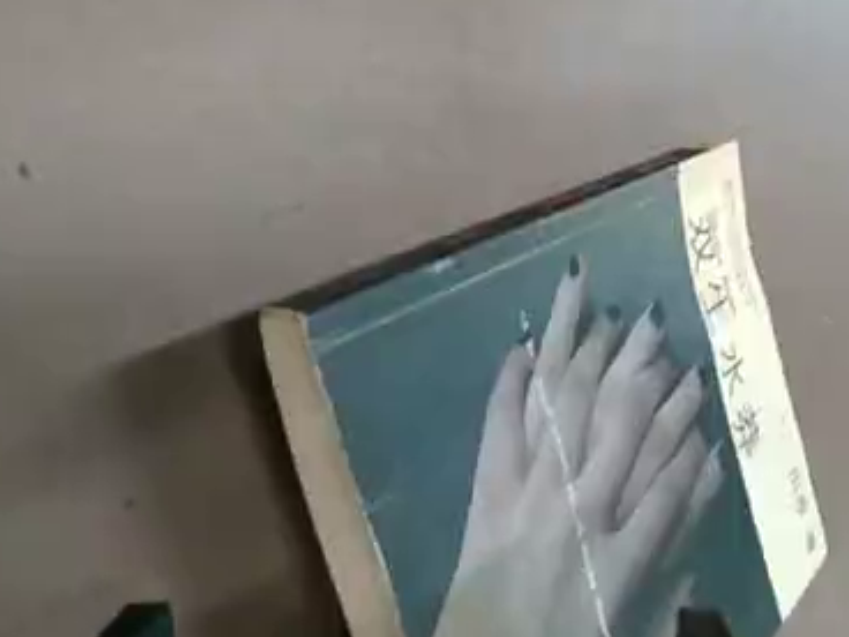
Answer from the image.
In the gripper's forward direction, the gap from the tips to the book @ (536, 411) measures 6.3 centimeters.
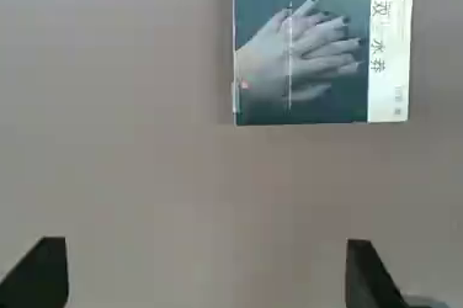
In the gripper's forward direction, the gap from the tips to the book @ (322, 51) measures 41.8 centimeters.
